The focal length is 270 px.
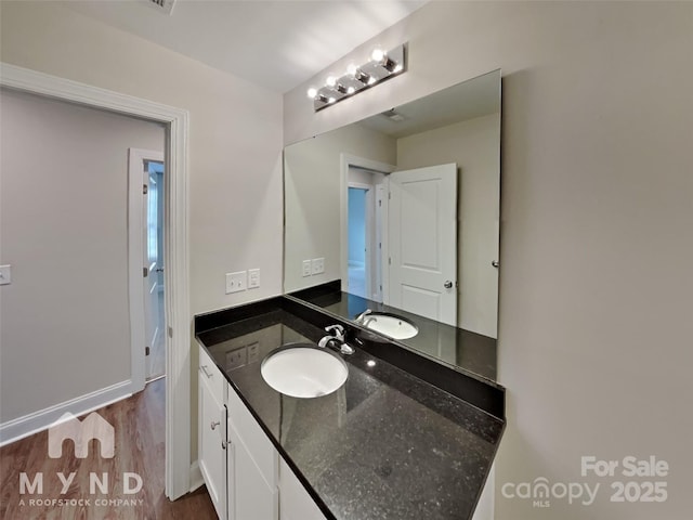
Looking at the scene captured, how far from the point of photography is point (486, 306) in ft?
3.19

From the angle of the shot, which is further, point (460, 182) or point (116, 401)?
point (116, 401)

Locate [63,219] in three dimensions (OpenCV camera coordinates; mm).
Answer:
(-2098, -301, 2023)

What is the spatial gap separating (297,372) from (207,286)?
715 millimetres

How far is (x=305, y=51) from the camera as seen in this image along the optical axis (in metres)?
1.35

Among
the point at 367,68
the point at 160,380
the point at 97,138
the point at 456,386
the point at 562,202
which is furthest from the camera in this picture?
the point at 160,380

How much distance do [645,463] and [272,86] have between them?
221 cm

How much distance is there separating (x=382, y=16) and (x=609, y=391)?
148cm

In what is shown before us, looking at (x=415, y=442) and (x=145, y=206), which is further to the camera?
(x=145, y=206)

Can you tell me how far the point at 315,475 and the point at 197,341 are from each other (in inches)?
45.1

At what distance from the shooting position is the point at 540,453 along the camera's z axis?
2.67 ft

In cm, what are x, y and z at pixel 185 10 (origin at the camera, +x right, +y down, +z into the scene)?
(-65, -101, 110)

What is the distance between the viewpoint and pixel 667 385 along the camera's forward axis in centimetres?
63

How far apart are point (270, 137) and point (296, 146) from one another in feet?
0.58

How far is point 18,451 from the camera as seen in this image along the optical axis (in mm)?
1796

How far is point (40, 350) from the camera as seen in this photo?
78.1 inches

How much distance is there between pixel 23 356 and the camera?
1.92 meters

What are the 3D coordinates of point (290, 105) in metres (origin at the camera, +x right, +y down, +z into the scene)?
(-0.36, -0.98, 1.74)

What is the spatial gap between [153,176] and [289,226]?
2.65 meters

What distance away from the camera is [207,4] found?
1.08m

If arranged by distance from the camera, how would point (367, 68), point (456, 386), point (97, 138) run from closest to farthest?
point (456, 386)
point (367, 68)
point (97, 138)

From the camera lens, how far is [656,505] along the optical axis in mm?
652

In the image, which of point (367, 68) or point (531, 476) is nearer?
point (531, 476)
